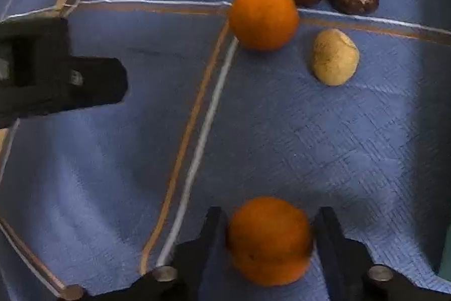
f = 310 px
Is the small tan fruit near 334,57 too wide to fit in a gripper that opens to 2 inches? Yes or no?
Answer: No.
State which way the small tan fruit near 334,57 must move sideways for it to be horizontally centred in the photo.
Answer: Left.
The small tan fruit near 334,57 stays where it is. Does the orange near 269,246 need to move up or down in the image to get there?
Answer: Up.
